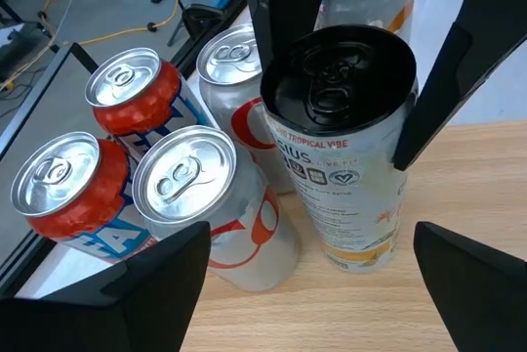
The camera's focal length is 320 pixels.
Prompt: Sighting down the gripper, is the black-topped can seen at (342, 147) within 0.01m of that line?
A) Yes
B) No
Response: B

